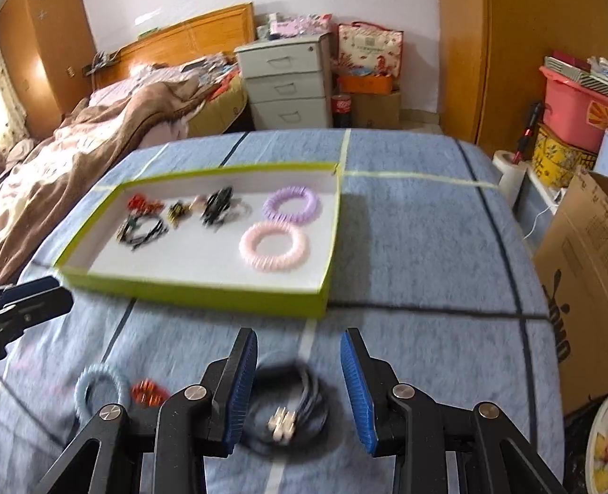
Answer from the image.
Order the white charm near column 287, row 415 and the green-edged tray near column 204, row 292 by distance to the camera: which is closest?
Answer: white charm
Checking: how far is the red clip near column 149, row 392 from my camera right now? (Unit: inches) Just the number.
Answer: 6.1
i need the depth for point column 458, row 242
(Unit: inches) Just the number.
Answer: 8.8
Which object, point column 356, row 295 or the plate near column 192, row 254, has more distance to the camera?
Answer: plate near column 192, row 254
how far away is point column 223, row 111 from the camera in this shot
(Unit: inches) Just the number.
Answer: 45.4
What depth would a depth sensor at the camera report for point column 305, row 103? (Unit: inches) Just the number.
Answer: 50.2
